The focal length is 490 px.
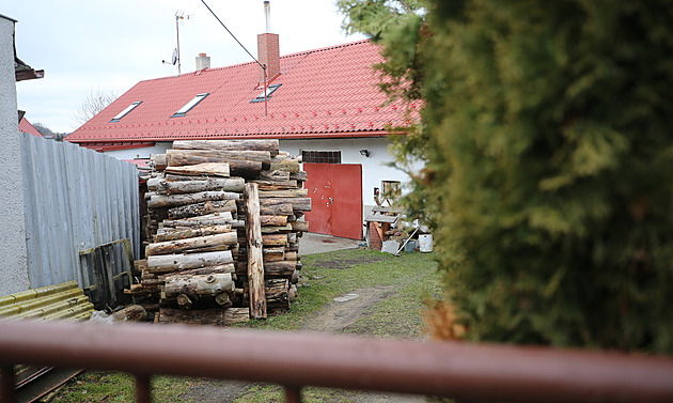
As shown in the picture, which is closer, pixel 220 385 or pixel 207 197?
pixel 220 385

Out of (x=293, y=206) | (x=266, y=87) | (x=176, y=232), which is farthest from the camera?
(x=266, y=87)

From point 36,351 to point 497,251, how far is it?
3.53 ft

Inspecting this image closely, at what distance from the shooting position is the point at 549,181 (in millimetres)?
1051

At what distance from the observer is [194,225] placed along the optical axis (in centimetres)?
725

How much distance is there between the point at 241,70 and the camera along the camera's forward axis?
22906 millimetres

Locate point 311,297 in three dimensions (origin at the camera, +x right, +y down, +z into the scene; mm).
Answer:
(-450, 1722, 8812)

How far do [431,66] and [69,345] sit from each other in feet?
5.39

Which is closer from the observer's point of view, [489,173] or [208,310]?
[489,173]

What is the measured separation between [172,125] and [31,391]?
17595mm

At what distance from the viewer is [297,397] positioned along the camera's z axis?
104 cm

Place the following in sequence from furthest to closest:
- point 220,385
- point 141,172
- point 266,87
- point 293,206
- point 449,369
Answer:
point 266,87
point 141,172
point 293,206
point 220,385
point 449,369

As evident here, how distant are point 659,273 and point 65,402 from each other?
5.46 m

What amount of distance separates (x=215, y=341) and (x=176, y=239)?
21.2 ft

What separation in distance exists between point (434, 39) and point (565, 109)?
34.9 inches

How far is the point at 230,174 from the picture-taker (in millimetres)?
8414

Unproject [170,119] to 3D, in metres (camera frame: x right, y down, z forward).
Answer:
(-7.39, -3.66, 21.89)

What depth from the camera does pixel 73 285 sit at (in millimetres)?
6559

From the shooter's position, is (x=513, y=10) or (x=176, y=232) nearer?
(x=513, y=10)

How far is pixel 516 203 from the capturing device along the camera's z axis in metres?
1.13

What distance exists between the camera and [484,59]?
1190 millimetres

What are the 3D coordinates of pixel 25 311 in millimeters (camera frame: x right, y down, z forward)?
(-3369, 1191, 5324)

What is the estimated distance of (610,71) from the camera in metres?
1.01
